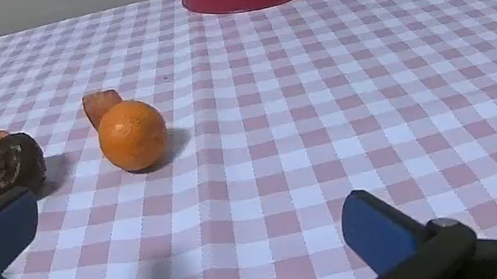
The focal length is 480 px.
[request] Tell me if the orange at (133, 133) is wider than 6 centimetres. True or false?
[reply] False.
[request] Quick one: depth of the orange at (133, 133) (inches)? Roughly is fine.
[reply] 9 inches.
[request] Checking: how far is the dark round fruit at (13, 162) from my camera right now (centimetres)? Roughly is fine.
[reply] 24 centimetres.
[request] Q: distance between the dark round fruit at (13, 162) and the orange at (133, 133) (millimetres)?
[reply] 70 millimetres.
